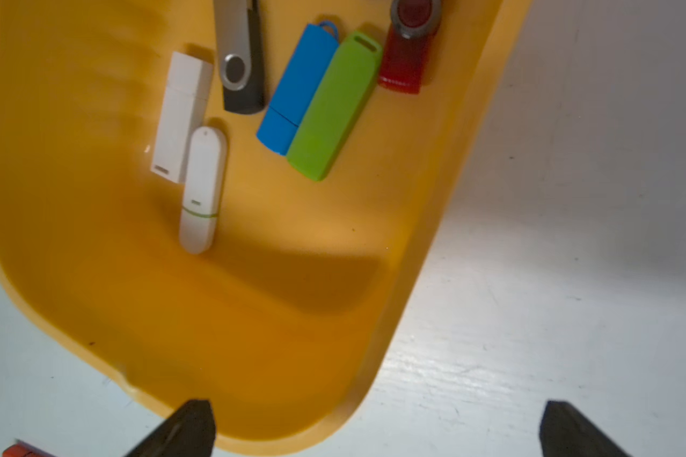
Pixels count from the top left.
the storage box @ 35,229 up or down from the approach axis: Up.
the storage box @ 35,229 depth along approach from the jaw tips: 5.6 cm.
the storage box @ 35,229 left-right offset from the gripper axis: Left by 12.6 cm.
